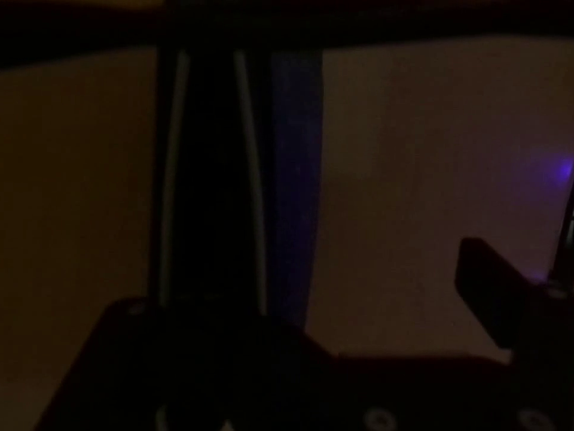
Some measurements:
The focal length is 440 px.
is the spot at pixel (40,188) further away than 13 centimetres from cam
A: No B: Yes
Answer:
B: Yes
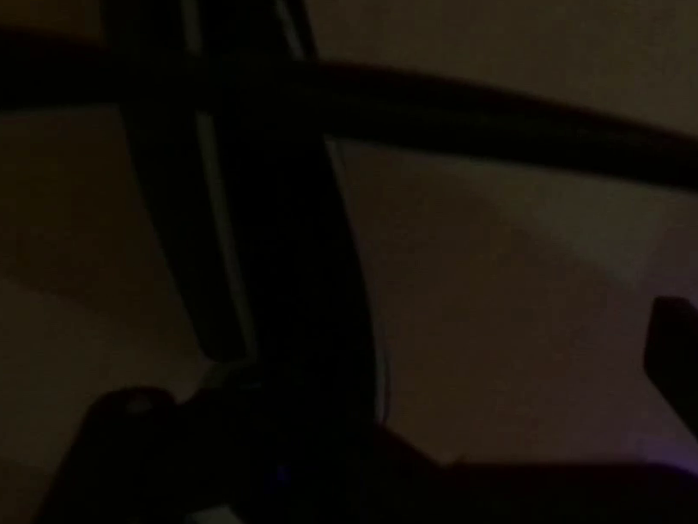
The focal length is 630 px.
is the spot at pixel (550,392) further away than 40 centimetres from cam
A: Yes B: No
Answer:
B: No
